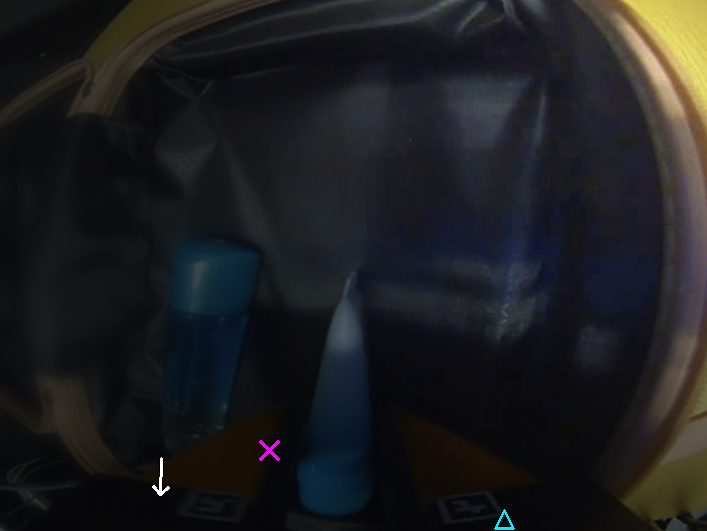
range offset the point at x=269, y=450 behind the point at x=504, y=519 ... 5 cm
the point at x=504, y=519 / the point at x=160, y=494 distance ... 9 cm
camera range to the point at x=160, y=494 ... 6 cm
